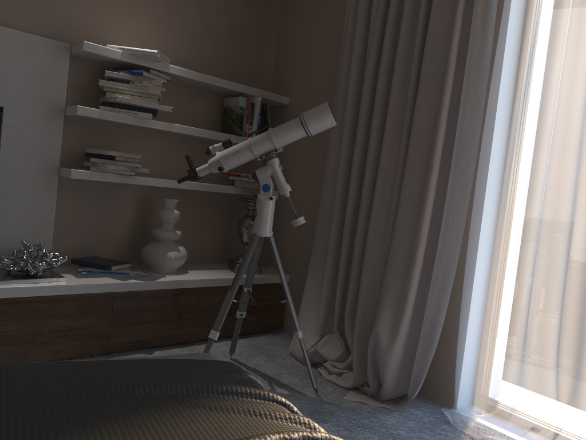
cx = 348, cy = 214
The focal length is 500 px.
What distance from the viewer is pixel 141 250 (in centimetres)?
312

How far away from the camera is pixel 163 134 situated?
314cm

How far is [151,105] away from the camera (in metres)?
2.76

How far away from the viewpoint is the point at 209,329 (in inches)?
119

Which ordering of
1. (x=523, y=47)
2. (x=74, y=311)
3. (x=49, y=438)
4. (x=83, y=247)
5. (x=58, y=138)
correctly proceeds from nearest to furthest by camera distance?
(x=49, y=438), (x=523, y=47), (x=74, y=311), (x=58, y=138), (x=83, y=247)

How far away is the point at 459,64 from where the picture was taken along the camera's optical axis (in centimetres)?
245

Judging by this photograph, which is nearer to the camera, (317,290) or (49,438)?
(49,438)

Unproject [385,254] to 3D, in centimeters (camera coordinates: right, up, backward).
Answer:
(19, -20, -256)

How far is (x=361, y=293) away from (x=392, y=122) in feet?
2.93

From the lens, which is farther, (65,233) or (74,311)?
(65,233)

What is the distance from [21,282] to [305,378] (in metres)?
1.43

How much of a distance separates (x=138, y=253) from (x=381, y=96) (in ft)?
5.80

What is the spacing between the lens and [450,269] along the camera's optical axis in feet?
7.67

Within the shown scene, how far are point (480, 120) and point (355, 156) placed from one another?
745 millimetres

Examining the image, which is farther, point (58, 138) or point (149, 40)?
point (149, 40)

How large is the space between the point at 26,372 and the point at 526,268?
1910mm

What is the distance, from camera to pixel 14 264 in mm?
2419

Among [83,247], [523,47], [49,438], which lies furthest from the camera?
[83,247]

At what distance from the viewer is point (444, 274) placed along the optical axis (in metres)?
2.35

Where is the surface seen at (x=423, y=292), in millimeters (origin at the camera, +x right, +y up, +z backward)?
(370, -380, -2475)

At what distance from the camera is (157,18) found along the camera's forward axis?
302 centimetres

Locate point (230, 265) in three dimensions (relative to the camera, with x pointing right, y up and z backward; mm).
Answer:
(-775, -331, -3302)

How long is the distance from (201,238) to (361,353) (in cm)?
146
